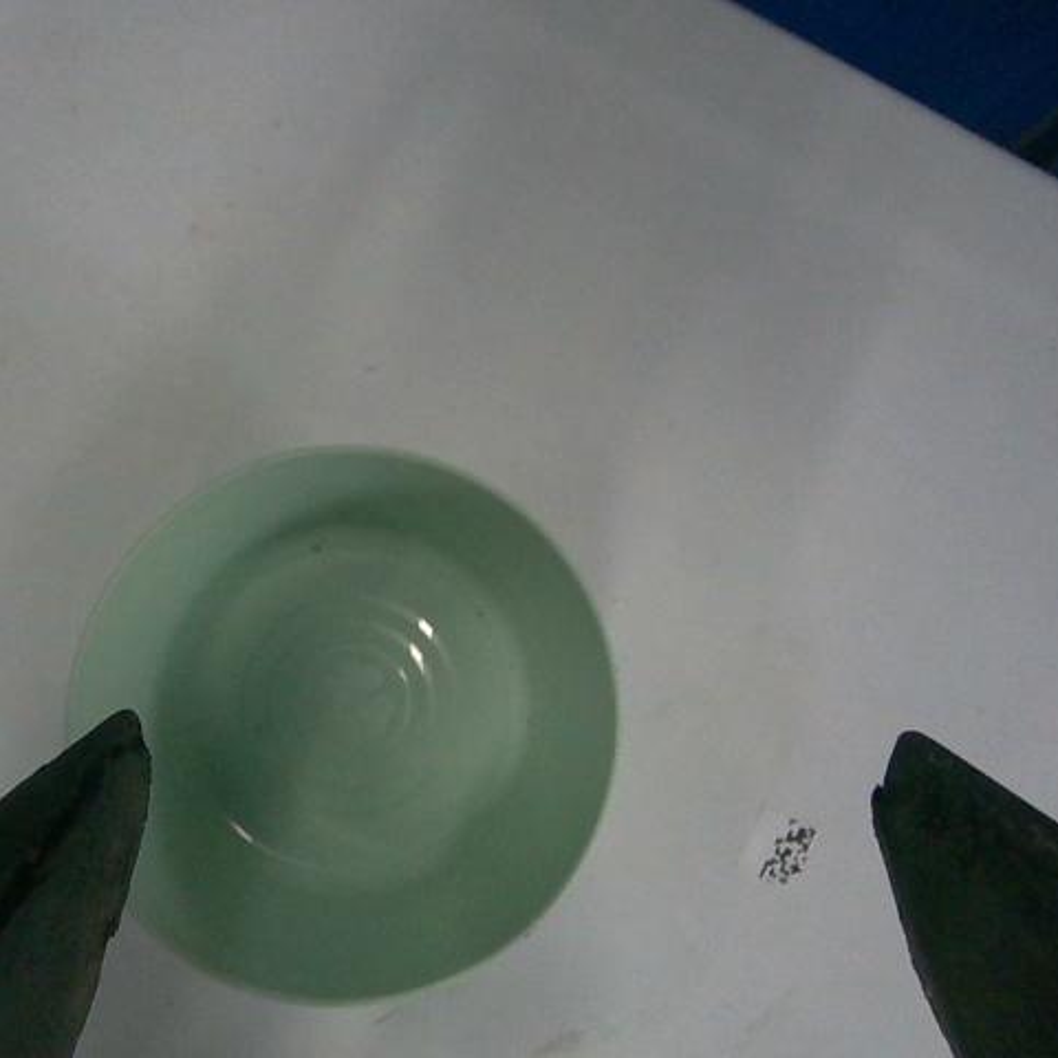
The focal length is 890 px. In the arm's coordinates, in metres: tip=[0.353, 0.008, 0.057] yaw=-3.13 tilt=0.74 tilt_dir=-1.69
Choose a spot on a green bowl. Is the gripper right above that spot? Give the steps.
Green bowl: pixel (355, 651)
Spot straight below the gripper: (414, 739)
Error right in the picture ≈ -0.017 m
Error up in the picture ≈ 0.022 m
Picture right, in the arm's axes = (cos(yaw), sin(yaw)) = (cos(-3.13), sin(-3.13)) = (-1.000, -0.012)
Picture up, in the arm's axes = (-sin(yaw), cos(yaw)) = (0.012, -1.000)
Move = error right · picture right + error up · picture up = -0.017 · (-1.000, -0.012) + 0.022 · (0.012, -1.000) = (0.017, -0.022) m
New position = tip + move = (0.353, 0.008) + (0.017, -0.022) = (0.370, -0.014) m
Distance to move = √(0.017² + (-0.022)²) = 0.028 m
Lined up (within 0.02 m)? 0.028 ≥ 0.02, so no
